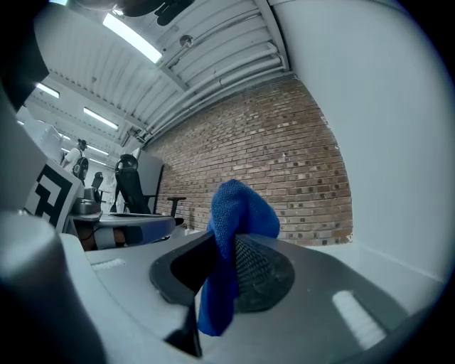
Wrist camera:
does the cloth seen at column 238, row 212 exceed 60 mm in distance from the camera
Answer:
Yes.
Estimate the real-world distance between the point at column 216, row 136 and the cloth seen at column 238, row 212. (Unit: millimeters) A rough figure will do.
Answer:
1443 mm.
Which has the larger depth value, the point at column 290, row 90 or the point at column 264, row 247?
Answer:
The point at column 290, row 90.
